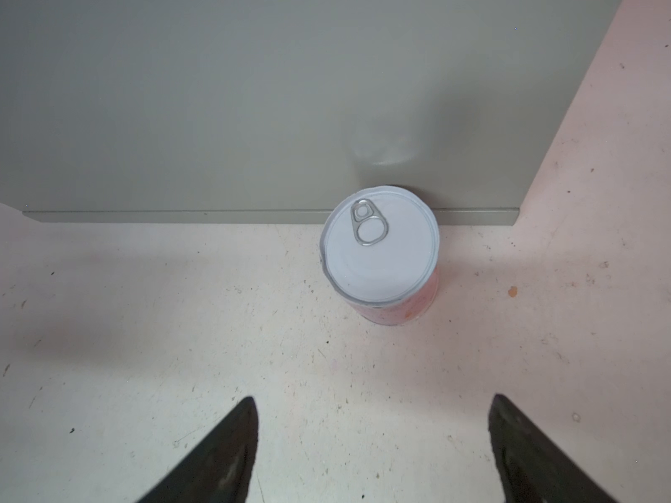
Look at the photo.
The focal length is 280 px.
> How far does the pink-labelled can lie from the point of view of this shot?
17.2 centimetres
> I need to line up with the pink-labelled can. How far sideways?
right 1.0 centimetres
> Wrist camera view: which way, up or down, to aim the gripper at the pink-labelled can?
up
